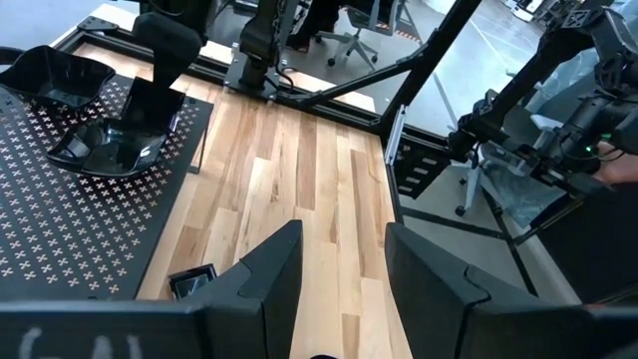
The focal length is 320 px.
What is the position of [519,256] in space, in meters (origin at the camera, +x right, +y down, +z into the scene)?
(1.331, 0.499, 2.143)

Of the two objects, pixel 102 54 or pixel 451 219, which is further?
pixel 451 219

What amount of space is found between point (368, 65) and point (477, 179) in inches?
58.55

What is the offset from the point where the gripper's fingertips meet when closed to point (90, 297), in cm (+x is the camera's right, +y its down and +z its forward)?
(-20.6, 7.9, 16.2)

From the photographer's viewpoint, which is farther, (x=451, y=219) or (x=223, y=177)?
(x=451, y=219)

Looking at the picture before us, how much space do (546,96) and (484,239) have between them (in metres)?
0.996

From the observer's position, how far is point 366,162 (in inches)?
31.06

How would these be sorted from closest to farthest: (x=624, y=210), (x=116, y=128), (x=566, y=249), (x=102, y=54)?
1. (x=116, y=128)
2. (x=102, y=54)
3. (x=624, y=210)
4. (x=566, y=249)

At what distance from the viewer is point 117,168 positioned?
0.343 meters

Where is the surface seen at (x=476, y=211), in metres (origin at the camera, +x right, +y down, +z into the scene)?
(1.105, 0.211, 2.294)

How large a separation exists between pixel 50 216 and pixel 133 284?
0.105 metres

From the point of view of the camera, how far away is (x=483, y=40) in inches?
185.68

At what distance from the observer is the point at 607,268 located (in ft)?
6.095

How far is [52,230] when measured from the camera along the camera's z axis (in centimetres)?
29.4

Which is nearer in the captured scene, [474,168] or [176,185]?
[176,185]

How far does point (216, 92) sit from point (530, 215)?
2324 mm

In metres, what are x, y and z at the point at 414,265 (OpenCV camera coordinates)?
(0.024, 0.021, 0.082)

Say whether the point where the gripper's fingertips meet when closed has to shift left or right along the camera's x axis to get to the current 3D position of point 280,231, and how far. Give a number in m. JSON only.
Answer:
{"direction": "left", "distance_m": 0.022}

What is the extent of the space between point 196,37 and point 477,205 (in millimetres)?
2403

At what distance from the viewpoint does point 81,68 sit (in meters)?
0.398

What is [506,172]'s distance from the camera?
7.666ft

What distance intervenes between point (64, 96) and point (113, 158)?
123 mm

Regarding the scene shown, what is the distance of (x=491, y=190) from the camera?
2.389m

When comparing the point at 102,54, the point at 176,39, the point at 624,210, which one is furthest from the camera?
the point at 624,210

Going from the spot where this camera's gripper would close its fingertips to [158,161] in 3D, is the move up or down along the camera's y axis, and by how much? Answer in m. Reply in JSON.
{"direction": "up", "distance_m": 0.045}

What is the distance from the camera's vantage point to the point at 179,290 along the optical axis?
43.6cm

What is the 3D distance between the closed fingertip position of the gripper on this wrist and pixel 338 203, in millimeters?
557
